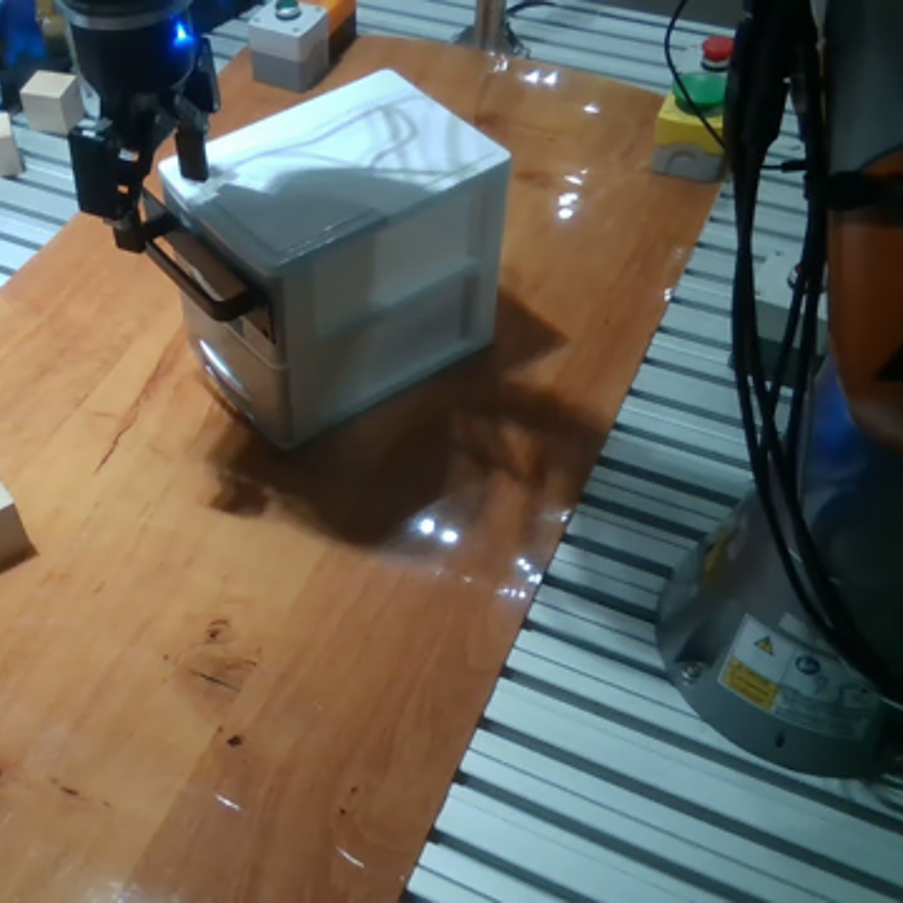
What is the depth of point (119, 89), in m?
0.718
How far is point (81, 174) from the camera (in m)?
0.737
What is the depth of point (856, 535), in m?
0.658
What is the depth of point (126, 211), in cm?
76.7
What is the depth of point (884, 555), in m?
0.652
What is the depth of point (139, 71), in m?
0.708
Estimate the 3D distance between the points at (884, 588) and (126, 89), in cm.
53.7
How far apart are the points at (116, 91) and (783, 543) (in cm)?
49.1
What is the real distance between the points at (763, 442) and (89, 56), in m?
0.482
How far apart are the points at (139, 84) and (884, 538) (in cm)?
51.6
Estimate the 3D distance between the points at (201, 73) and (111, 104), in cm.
10.1
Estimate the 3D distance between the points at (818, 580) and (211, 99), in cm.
51.2
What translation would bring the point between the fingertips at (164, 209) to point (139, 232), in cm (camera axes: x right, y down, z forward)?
-1.1, 2.5, -4.4
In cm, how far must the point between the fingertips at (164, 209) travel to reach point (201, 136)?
5.8
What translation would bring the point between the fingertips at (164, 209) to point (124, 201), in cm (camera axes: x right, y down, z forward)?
-1.7, 1.0, -7.0
